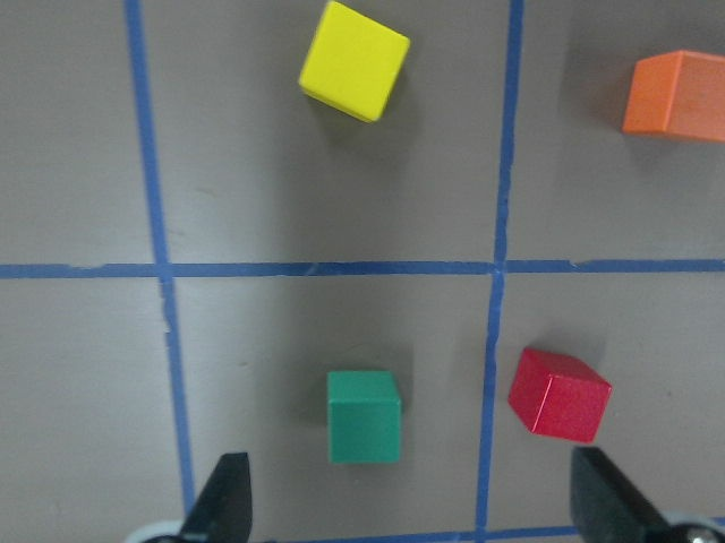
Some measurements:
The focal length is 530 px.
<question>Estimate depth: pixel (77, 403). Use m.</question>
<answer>It's roughly 0.388 meters from the lens.</answer>
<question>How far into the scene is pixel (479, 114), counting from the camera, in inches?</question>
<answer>Maybe 14.2 inches.</answer>
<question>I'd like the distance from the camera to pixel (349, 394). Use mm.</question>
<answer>362 millimeters from the camera.</answer>
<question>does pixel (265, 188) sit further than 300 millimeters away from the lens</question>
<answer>yes</answer>
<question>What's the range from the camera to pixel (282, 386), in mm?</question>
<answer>That's 398 millimeters.</answer>
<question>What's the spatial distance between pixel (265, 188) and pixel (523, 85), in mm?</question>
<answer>It comes to 190 millimeters.</answer>
